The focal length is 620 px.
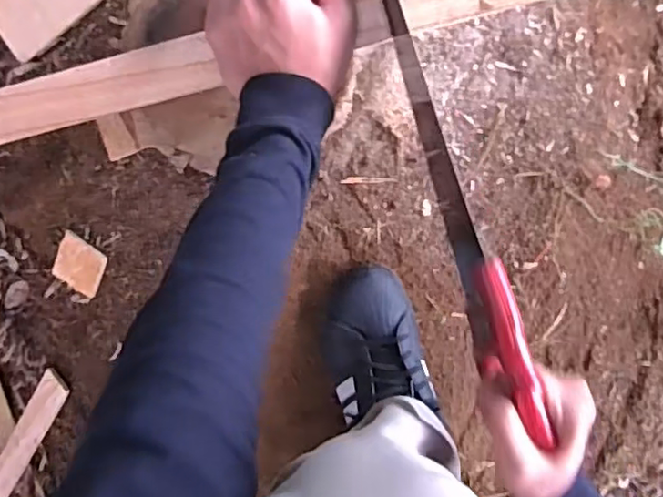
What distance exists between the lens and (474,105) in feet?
2.094

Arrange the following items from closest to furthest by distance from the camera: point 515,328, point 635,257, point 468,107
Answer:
point 515,328 < point 468,107 < point 635,257

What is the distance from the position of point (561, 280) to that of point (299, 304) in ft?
1.028

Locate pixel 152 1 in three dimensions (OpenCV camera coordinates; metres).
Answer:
(-0.132, -0.182, 0.465)

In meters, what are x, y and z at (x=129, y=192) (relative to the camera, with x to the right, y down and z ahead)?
(-0.212, -0.058, 0.656)

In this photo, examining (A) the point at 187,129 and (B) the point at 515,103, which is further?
(B) the point at 515,103

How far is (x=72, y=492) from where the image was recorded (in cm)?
24.1

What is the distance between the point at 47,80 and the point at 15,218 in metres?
0.319

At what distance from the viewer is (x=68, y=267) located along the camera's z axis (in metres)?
0.706

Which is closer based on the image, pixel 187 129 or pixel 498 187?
pixel 187 129

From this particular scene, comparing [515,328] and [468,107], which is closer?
[515,328]

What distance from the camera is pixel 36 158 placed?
67.3 cm

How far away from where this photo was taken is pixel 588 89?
676 millimetres

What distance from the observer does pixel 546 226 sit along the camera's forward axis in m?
0.686

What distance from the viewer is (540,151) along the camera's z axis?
2.167 ft

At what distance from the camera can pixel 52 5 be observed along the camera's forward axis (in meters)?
0.629

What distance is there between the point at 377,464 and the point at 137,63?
0.344 meters

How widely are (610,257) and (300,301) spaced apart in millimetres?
384

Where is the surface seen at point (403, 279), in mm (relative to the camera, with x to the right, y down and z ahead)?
(78, 34, 663)

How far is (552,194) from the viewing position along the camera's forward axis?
0.674 metres

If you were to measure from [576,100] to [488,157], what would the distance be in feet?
0.390

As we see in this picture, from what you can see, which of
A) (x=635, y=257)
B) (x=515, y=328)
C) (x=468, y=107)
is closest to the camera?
(x=515, y=328)

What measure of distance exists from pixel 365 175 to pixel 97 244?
302 mm
